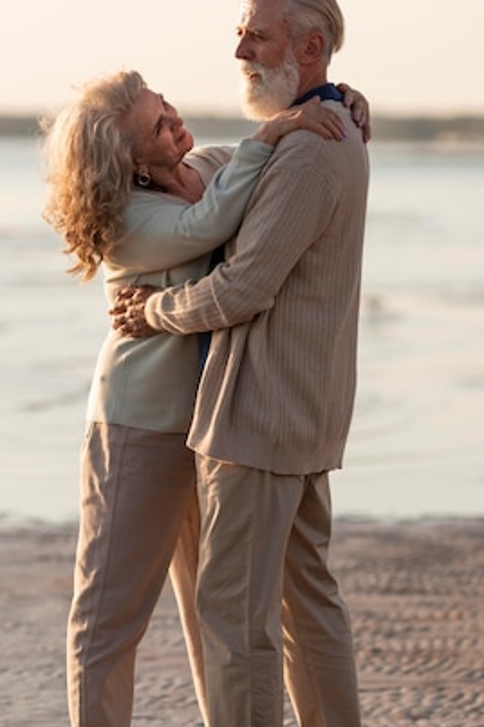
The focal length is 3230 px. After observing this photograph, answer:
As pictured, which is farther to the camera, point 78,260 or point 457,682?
point 457,682

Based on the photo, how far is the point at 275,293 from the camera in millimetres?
7094

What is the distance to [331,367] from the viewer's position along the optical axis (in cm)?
727

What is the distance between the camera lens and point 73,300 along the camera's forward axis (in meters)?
30.3

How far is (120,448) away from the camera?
7522mm

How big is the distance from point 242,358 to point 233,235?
0.28 metres

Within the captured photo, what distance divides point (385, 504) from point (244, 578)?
23.7 feet

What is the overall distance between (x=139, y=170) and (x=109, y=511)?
2.65 feet

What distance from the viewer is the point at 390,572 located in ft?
40.1

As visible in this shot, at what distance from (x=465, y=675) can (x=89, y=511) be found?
8.50 ft

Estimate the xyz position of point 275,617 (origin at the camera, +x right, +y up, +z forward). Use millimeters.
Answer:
(75, -573, 7280)

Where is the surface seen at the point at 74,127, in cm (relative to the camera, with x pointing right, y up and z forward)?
(-38, 54, 731)

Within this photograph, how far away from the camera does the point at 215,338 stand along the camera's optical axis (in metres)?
7.31

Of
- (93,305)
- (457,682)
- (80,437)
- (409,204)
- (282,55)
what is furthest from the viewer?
(409,204)

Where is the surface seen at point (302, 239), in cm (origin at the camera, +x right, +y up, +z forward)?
(13, 27, 705)

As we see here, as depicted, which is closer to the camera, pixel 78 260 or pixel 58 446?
pixel 78 260

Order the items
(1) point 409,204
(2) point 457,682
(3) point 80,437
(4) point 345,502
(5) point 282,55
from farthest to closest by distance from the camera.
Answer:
(1) point 409,204, (3) point 80,437, (4) point 345,502, (2) point 457,682, (5) point 282,55

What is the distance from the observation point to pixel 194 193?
7.58 metres

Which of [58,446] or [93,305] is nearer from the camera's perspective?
[58,446]

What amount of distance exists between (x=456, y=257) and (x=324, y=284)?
31.3m

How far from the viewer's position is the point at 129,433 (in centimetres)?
751

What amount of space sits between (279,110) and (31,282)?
1036 inches

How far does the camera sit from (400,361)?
2256 cm
